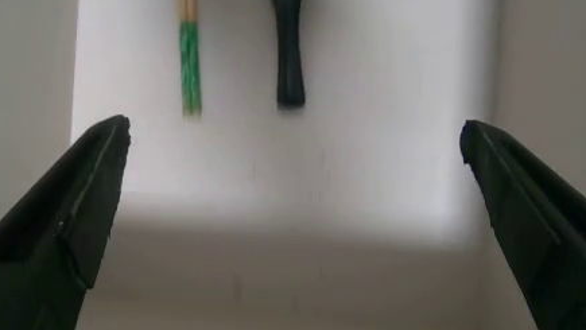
How much distance separates the camera from the spot at (190,270)?
Answer: about 34.5 cm
In this picture, how far from the camera is the spot at (266,189)?
Answer: about 34.2 cm
Tell me the distance from the camera to the spot at (376,231).
Answer: about 34.2 cm
Say the depth of the spot at (236,186).
Answer: about 34.2 cm
is the spot at (259,131) closer than 20 cm to the camera
Answer: no
